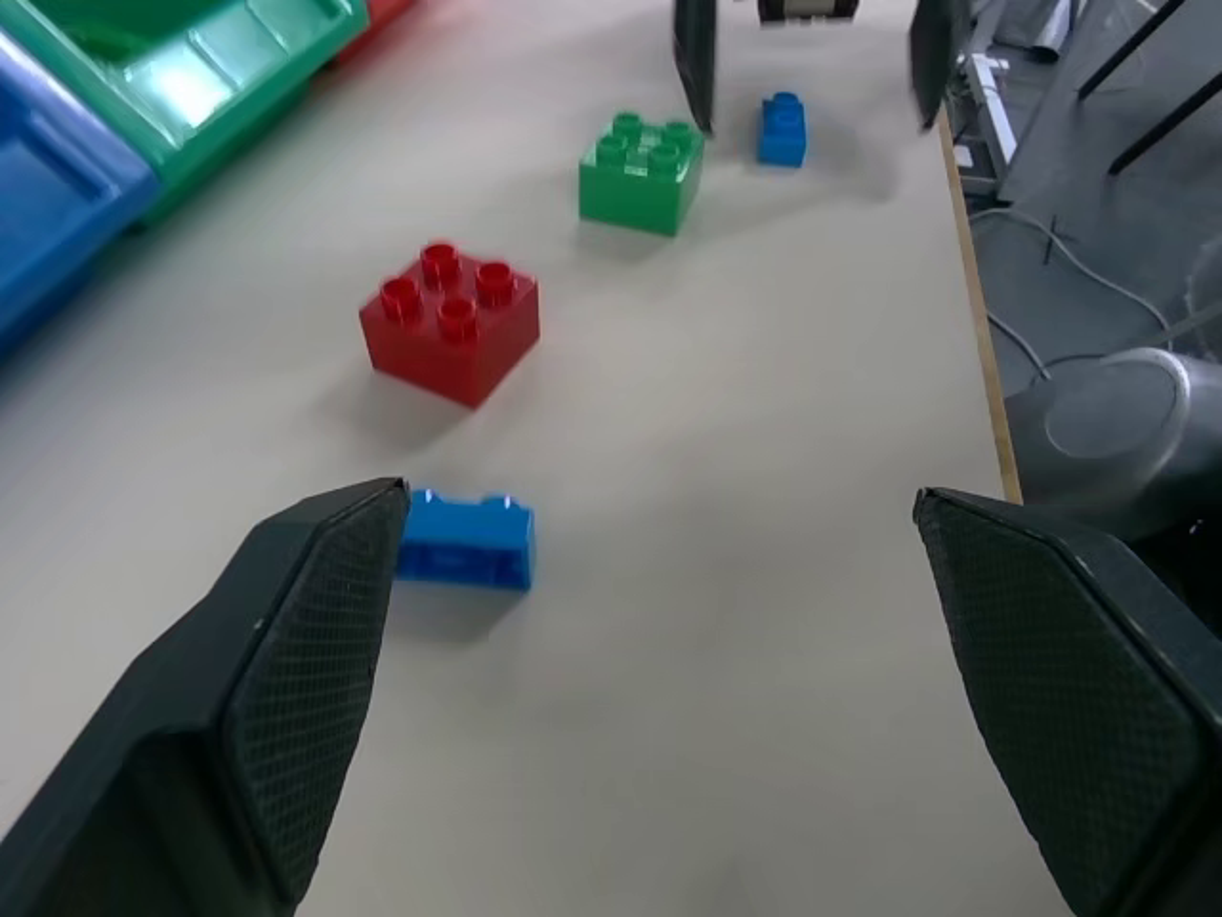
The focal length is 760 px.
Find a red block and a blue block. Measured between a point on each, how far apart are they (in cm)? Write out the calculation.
Red block: pixel (447, 325), depth ≈ 17.1 cm
Blue block: pixel (455, 543), depth ≈ 14.0 cm
Offset across the image ≈ 4.7 cm
Depth offset = 17.1 - 14.0 = 3.1 cm
Distance = √(offset across the image² + depth offset²) = √(4.7² + 3.1²) = 5.6 cm
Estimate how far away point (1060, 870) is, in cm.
7.0
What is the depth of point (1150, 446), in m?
0.332
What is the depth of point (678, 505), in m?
0.157
